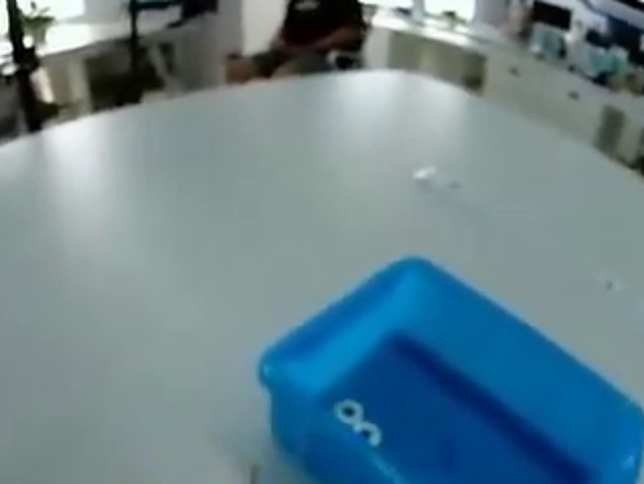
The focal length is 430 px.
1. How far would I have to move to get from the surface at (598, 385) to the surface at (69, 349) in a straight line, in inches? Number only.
11.9
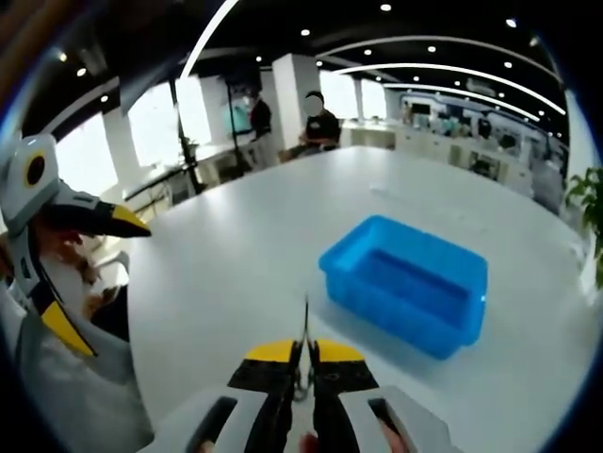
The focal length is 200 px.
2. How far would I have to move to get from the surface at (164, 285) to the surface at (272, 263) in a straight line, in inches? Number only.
7.4
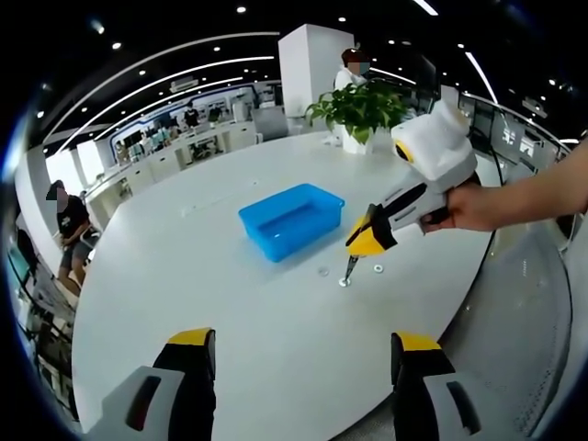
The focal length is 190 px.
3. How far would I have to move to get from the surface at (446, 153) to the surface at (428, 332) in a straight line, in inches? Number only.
8.6
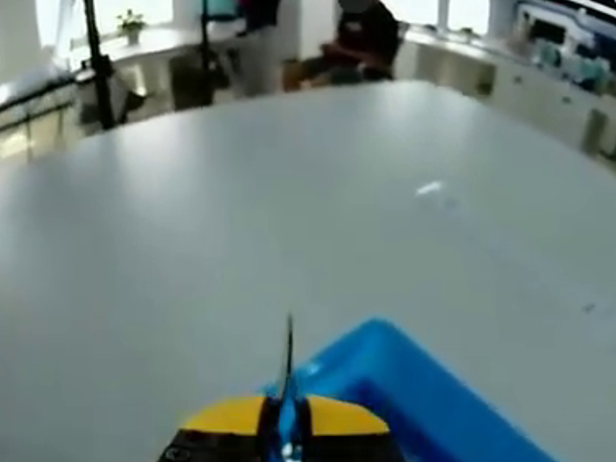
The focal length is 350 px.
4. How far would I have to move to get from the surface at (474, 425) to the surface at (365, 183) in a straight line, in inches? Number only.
12.4
